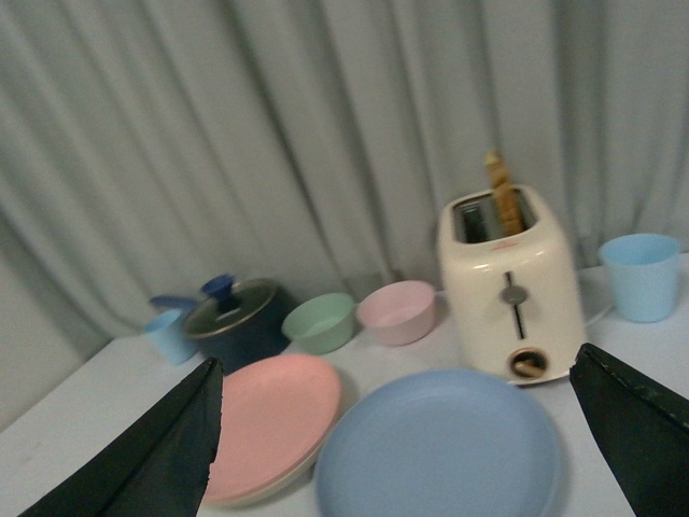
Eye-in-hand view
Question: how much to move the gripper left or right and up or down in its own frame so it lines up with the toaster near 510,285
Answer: right 0.146m, down 0.150m

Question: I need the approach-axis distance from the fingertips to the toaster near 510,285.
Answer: 0.263m

